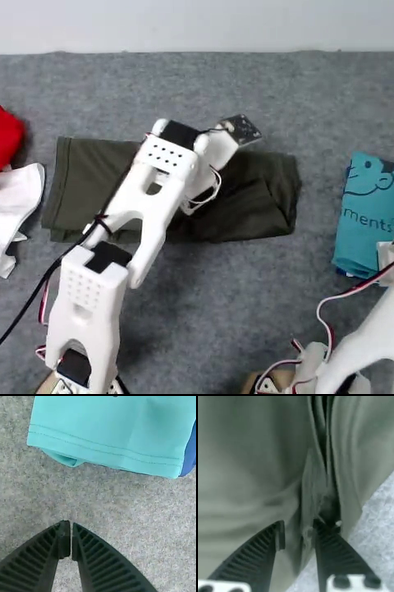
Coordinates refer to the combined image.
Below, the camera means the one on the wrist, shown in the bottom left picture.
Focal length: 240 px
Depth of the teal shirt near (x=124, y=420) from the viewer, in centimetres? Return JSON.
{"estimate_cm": 21.2}
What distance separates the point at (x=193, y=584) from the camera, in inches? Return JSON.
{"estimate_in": 12.3}
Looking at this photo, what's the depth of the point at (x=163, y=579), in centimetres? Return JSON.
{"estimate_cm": 30.3}
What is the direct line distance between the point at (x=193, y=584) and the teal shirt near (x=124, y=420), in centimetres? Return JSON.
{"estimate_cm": 22.8}
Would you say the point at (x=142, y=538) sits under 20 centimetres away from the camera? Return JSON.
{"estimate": false}
